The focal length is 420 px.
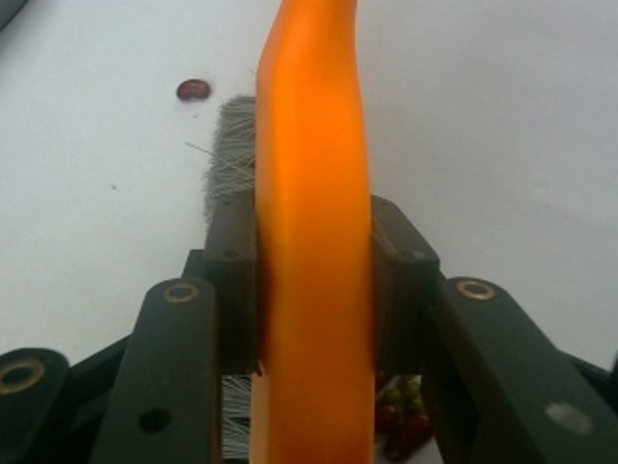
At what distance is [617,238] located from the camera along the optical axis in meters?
0.117

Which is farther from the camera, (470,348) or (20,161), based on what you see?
(20,161)

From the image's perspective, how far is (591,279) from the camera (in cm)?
11.6

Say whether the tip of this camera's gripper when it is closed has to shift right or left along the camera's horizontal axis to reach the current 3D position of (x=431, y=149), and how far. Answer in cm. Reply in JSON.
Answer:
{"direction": "right", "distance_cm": 3.9}

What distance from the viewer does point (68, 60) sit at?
7.15 inches

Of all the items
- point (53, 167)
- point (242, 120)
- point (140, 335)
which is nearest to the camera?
point (140, 335)

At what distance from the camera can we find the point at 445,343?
0.070 m

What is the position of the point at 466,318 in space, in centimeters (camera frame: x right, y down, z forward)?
(2.4, 1.3, 6.7)

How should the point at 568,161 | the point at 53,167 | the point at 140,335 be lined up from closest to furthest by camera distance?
the point at 140,335
the point at 568,161
the point at 53,167

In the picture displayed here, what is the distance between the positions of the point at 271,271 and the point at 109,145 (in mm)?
121

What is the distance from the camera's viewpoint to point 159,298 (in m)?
0.068

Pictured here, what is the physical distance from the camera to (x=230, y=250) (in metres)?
0.076

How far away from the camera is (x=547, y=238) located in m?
0.121

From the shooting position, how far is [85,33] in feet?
0.599

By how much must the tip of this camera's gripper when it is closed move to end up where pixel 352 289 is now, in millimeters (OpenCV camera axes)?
(9, 4, -33)

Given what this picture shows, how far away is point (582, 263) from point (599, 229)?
0.011m

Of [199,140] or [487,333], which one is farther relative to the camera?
[199,140]

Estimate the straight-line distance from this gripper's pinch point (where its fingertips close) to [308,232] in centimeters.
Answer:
3.8

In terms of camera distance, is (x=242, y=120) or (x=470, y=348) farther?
(x=242, y=120)

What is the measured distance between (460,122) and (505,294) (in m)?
0.075

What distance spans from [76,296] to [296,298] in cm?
11.6

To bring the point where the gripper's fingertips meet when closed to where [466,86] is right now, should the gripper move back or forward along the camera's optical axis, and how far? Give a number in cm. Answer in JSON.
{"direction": "forward", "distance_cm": 2.3}

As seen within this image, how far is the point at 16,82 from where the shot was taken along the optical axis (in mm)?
187

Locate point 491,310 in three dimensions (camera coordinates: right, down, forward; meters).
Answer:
(0.029, 0.012, 0.069)

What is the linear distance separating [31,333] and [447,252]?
15.5 centimetres

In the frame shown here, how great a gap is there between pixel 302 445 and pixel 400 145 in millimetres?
94

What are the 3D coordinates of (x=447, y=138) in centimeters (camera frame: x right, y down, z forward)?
(4.2, -2.9, 13.3)
